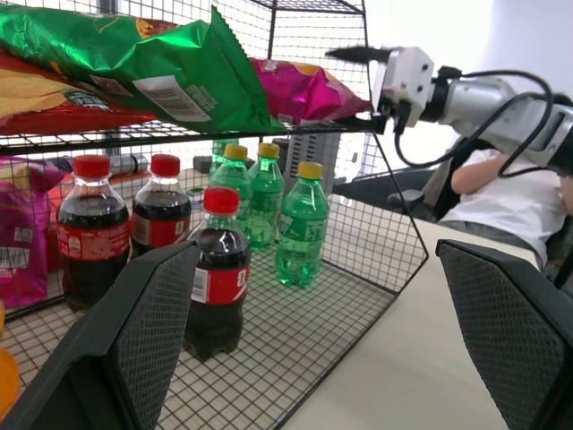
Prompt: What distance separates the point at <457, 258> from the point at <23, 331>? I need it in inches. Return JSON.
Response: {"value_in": 15}

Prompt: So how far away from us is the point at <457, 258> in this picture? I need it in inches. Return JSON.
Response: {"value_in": 4}

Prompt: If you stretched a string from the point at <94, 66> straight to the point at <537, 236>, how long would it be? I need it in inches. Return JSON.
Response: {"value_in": 50}

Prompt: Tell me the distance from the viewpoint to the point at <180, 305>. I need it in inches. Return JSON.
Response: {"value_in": 3}

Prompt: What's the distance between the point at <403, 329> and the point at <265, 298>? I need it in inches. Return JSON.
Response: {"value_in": 6}

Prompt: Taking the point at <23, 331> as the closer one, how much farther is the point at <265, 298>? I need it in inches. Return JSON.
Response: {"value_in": 4}

